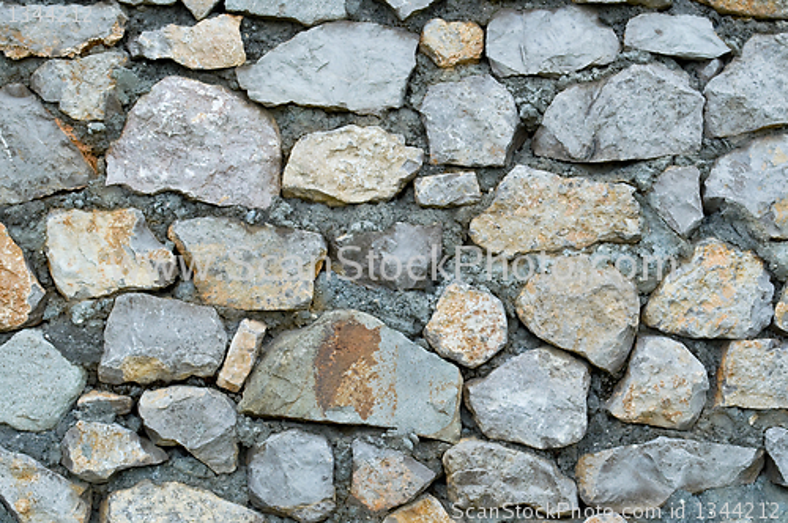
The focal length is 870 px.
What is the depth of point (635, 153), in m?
1.541
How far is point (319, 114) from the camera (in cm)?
154.6
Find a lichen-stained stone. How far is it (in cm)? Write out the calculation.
Position in the image: (356, 378)
Opposite edges: (257, 364), (460, 391)
Size in the image = √((460 - 257)² + (391 - 364)²) = 205 px
Physical size ≈ 36.0 cm
Depth = focal length · physical size / size in the image = 870 · 36.0 / 205 = 152.8 cm
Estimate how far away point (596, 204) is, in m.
1.533
